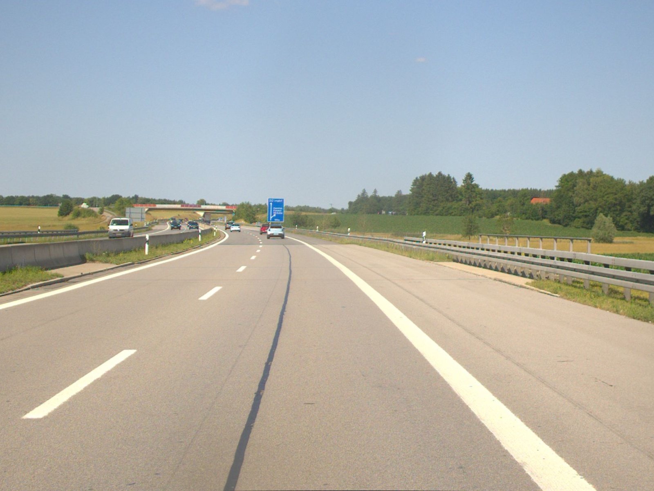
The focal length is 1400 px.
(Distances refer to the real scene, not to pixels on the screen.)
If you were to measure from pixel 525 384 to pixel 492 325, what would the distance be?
772cm

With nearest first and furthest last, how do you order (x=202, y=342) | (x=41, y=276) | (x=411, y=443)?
(x=411, y=443) < (x=202, y=342) < (x=41, y=276)

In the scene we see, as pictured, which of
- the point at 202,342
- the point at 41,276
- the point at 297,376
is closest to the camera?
the point at 297,376

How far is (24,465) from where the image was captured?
29.2ft

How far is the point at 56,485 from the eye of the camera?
8.26 metres

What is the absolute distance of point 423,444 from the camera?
9748 mm

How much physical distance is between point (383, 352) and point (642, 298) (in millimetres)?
11667

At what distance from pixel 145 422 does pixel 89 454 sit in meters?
1.53

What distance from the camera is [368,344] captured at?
57.6ft

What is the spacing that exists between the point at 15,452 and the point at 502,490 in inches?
134

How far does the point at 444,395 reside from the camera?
41.0 ft

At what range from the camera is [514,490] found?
26.8 feet

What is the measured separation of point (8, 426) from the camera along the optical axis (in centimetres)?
1060

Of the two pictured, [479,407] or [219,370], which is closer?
[479,407]

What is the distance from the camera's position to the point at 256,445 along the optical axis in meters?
9.67

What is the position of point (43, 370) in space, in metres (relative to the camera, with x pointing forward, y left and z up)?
(14.74, 2.98, -1.30)

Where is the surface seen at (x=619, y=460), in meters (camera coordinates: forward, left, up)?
(9.12, -1.91, -1.39)

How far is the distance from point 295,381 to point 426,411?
236 cm

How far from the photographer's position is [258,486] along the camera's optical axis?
26.7ft

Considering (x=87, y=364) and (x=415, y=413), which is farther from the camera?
(x=87, y=364)

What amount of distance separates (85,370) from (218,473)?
637 cm

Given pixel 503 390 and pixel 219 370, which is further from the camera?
pixel 219 370

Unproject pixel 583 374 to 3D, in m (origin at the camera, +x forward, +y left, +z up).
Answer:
(14.34, -2.63, -1.31)
